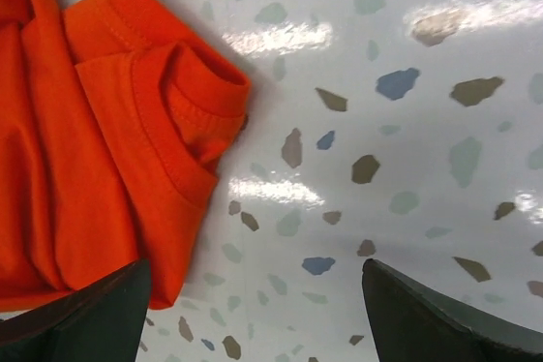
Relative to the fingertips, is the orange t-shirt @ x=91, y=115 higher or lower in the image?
higher
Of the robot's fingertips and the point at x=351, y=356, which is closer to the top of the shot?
the robot's fingertips
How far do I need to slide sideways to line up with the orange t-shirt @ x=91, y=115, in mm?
98 mm left
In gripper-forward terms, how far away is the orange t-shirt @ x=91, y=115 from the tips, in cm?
around 11.1 cm
